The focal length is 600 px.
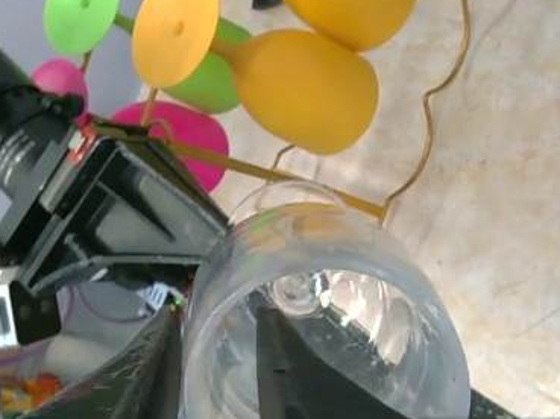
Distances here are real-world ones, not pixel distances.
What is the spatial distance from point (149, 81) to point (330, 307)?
0.21 m

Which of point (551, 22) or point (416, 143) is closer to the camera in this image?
point (551, 22)

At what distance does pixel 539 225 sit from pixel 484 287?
72 millimetres

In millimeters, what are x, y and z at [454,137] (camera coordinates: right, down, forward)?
(168, -69, 594)

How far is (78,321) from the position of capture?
3.064ft

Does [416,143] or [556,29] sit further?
[416,143]

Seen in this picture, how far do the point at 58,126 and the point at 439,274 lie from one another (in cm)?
39.7

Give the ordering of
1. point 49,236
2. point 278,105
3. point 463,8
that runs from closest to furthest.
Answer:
point 49,236 < point 278,105 < point 463,8

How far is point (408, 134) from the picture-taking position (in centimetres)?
62.4

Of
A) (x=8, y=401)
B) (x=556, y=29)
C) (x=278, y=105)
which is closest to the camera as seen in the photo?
(x=278, y=105)

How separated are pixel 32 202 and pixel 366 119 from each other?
0.812 feet

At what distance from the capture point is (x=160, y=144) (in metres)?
0.32

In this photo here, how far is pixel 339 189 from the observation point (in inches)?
26.27

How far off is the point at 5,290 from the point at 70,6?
20.9 cm

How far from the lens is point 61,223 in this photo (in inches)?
11.67

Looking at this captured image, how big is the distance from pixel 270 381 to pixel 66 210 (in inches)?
8.43

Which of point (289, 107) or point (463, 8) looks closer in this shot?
point (289, 107)

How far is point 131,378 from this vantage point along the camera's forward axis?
3.64 inches

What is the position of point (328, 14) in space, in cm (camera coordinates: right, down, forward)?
(3.3, -13.5, 42.2)

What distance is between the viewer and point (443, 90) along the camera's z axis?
60.8cm

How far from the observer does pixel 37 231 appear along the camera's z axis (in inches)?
11.99

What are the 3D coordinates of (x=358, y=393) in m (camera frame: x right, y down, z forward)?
(0.012, 0.028, 0.090)

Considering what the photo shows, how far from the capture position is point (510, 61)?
571 millimetres
